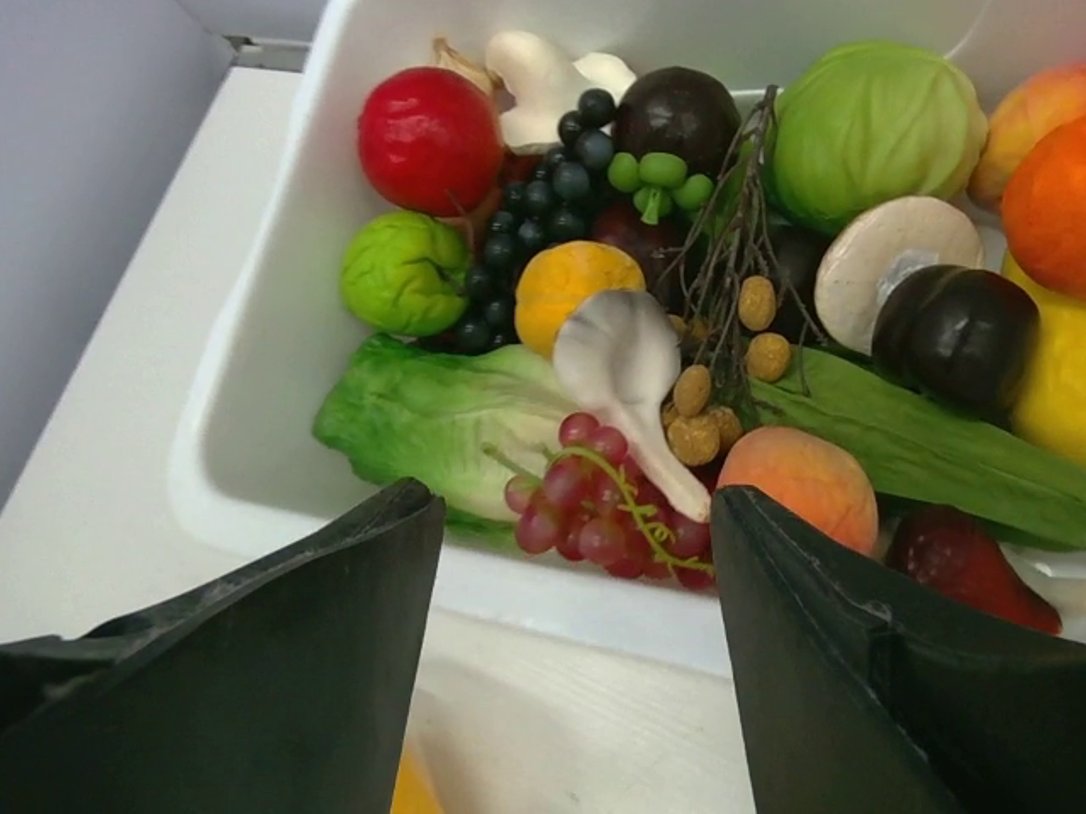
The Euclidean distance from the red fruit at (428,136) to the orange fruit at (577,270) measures 10.6 centimetres.
